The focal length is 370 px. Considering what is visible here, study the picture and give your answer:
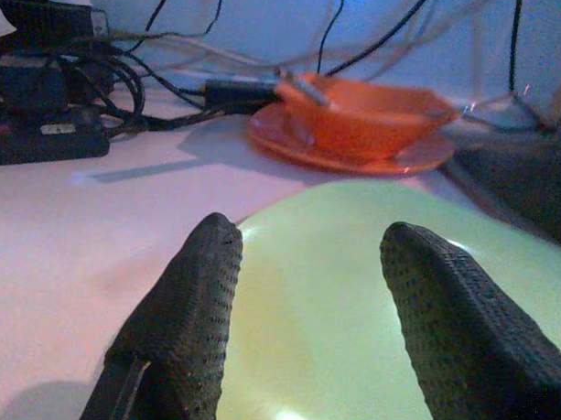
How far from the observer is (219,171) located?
12.83 inches

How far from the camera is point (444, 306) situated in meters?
0.07

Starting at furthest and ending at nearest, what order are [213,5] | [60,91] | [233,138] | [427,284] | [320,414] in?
1. [213,5]
2. [233,138]
3. [60,91]
4. [320,414]
5. [427,284]

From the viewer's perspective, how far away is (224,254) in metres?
0.08

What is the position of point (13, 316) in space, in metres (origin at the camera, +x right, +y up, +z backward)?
(-0.124, -0.049, -0.170)

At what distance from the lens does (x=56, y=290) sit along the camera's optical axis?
0.19 meters

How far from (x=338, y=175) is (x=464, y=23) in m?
0.35

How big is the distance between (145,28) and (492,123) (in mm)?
538

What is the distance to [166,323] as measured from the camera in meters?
0.06

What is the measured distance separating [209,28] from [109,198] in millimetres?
345

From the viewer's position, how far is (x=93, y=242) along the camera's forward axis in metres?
0.22

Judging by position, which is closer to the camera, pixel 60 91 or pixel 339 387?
pixel 339 387

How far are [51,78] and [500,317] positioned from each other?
344 millimetres

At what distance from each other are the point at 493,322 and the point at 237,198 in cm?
23.7

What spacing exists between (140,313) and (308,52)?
1.714 feet

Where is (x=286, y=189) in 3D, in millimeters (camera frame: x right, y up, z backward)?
(5, 16, -308)

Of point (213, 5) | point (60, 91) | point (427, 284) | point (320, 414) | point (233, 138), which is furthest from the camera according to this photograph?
point (213, 5)

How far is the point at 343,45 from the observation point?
20.42 inches

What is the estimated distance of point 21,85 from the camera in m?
0.29

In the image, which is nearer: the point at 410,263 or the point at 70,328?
the point at 410,263

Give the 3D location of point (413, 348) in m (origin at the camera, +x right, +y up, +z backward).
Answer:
(0.030, -0.031, -0.082)

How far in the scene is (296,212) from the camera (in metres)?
0.26
